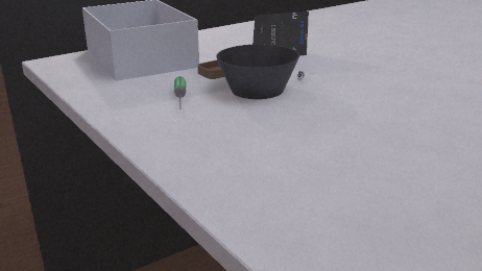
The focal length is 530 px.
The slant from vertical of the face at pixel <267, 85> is 23 deg.
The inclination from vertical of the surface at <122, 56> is 0 deg.
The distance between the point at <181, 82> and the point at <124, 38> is 15.1 centimetres.
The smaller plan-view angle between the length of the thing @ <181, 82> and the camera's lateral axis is 84 deg.
